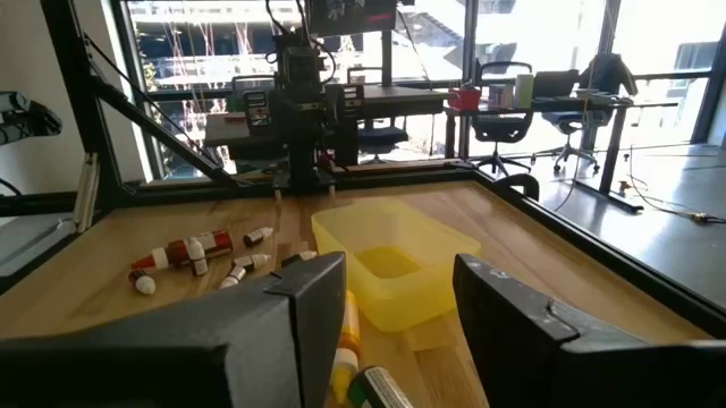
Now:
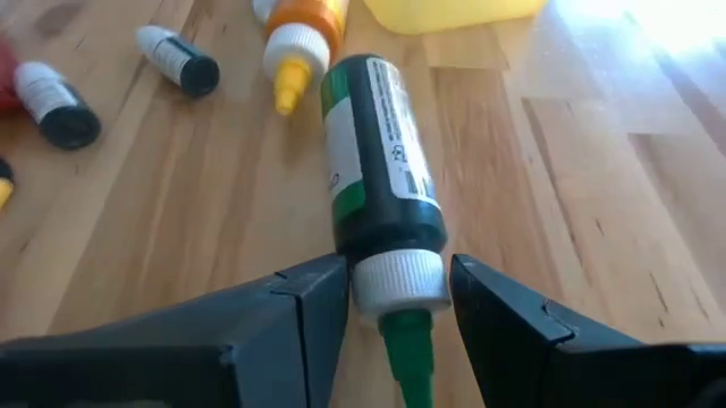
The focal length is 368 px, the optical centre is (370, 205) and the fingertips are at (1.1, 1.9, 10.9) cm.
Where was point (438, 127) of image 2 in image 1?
[426, 388]
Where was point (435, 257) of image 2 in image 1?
out of view
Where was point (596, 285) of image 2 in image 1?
out of view
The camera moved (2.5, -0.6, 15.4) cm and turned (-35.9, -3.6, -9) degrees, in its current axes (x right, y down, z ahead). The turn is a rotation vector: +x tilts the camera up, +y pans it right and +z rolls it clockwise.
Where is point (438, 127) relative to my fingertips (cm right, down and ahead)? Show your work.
Match in image 1: (426, 388)
Lens distortion: small, but the point shifts too little to triangulate reliably
Estimated depth ≈ 17.7 cm
Right of the camera = (x - centre x) * depth / focal length = (438 - 370) * 17.7 / 368 = 3.3 cm
Down from the camera = (y - centre y) * depth / focal length = (127 - 205) * 17.7 / 368 = -3.8 cm
Offset = (right, down, depth) - fingertips = (3.3, -3.8, 17.7) - (1.1, 1.9, 10.9) = (2.2, -5.7, 6.8) cm
Would the fingertips close on that exact spot? no
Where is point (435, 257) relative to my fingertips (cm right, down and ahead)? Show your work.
Match in image 1: out of view, so can't triangulate
Estimated depth ≈ 10.0 cm
Right of the camera = (x - centre x) * depth / focal length = (435 - 370) * 10.0 / 368 = 1.8 cm
Down from the camera = (y - centre y) * depth / focal length = (257 - 205) * 10.0 / 368 = 1.4 cm
Offset = (right, down, depth) - fingertips = (1.8, 1.4, 10.0) - (1.1, 1.9, 10.9) = (0.7, -0.5, -0.9) cm
Would the fingertips close on that exact spot? yes
